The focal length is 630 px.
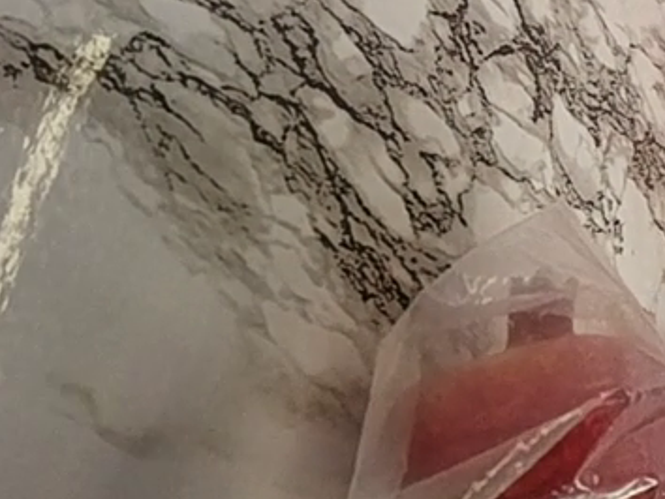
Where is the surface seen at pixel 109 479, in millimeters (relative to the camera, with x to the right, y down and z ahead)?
(-37, 39, 97)

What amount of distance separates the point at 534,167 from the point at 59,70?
133 mm

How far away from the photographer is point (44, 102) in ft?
0.289

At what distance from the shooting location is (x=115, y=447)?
97 millimetres

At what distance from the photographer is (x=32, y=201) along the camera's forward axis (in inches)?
3.46

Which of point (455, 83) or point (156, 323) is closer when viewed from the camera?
point (156, 323)

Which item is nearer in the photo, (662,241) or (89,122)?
(89,122)

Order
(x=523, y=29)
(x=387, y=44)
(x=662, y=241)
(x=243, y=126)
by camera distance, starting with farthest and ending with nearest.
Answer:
(x=662, y=241)
(x=523, y=29)
(x=387, y=44)
(x=243, y=126)

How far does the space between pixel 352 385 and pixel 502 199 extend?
2.64 inches

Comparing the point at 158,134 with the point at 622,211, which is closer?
the point at 158,134

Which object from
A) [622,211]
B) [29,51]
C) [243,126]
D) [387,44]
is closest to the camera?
[29,51]

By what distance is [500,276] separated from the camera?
0.494 ft

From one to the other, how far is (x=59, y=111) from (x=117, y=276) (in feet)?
0.091

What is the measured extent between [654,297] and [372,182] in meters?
0.172

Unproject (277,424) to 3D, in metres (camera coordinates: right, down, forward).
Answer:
(-0.010, 0.034, 0.119)

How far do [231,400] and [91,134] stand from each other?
2.09 inches

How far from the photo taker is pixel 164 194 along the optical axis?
0.335ft

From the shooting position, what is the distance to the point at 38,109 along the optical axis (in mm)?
87

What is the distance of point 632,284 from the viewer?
22.5 centimetres

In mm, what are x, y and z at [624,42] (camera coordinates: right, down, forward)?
(116, -80, 222)

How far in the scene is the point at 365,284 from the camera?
0.436 ft

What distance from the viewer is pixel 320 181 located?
0.124 meters

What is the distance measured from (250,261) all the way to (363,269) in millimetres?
28
